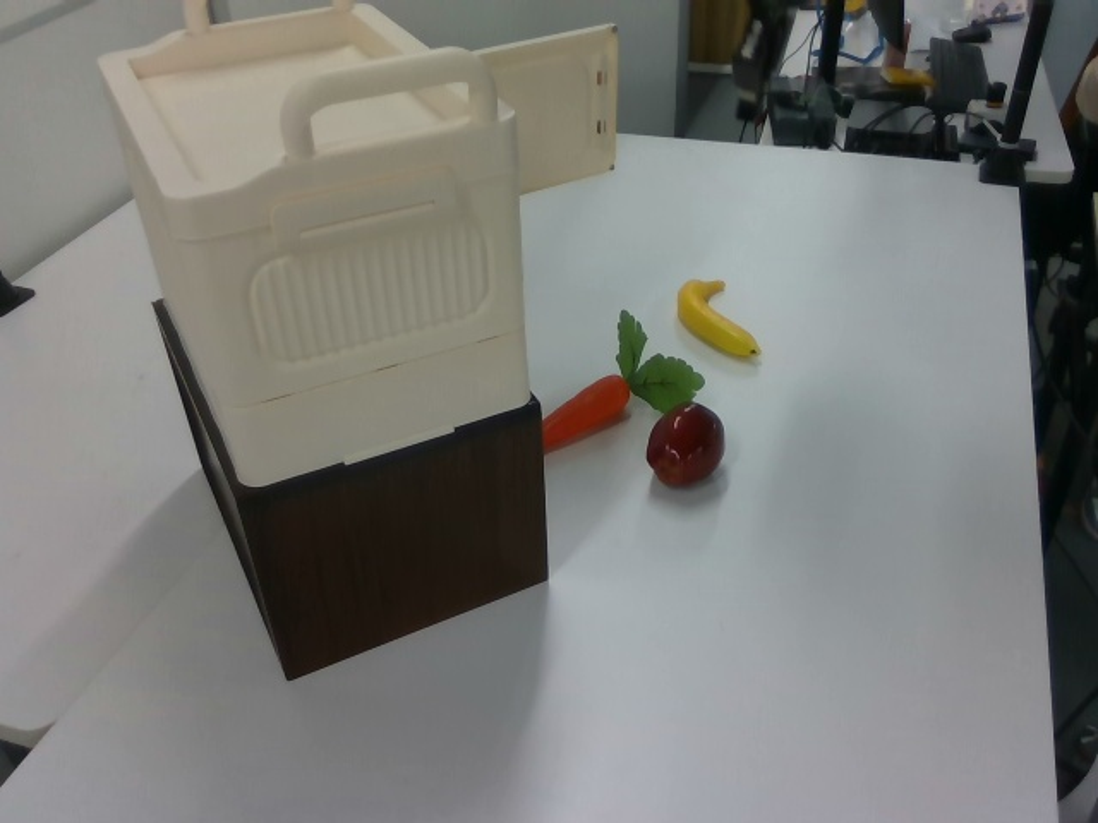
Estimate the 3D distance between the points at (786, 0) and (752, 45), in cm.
4.9
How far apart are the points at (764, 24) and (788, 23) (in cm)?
5.0
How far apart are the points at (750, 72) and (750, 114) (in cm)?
7.0
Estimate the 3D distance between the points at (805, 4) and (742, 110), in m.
0.126
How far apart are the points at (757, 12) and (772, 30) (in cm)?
3.0
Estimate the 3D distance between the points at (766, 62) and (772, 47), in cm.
1.8
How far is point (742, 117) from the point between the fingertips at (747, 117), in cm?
0.8
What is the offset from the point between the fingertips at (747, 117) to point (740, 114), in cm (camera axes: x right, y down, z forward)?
-1.0, 0.0, -1.3
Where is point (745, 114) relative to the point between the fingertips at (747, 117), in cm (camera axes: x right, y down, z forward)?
-0.5, 0.1, -1.6
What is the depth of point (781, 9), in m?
0.987
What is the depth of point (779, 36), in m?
1.017
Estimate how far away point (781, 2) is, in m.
0.983
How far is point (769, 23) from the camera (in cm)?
99.8
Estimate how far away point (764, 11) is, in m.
0.991
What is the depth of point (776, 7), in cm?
98.6
